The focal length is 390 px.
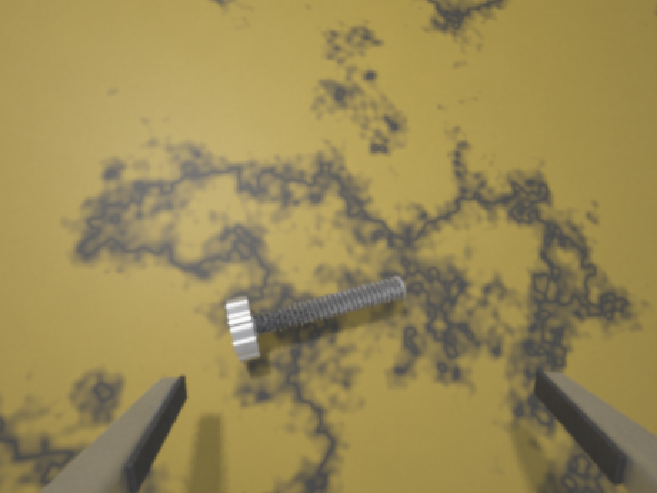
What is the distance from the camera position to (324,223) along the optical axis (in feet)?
0.464

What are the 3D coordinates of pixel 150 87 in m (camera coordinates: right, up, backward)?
(-0.066, 0.058, -0.143)

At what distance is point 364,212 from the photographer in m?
0.145

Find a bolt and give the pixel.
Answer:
[304,312]

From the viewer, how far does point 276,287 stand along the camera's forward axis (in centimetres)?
13.3

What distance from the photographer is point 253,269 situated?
13.4 centimetres

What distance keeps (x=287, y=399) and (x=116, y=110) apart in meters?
0.117

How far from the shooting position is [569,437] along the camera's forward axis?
0.137 meters

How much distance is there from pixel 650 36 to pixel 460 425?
0.203m

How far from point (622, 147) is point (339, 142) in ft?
0.409

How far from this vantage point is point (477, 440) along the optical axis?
0.132 meters

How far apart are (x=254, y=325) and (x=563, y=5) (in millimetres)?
203

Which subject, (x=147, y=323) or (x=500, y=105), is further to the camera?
(x=500, y=105)

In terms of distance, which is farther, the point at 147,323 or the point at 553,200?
the point at 553,200

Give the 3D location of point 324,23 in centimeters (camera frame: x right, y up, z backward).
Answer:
(-0.2, 9.2, -16.2)

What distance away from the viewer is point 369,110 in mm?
156

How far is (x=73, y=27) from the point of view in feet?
0.474
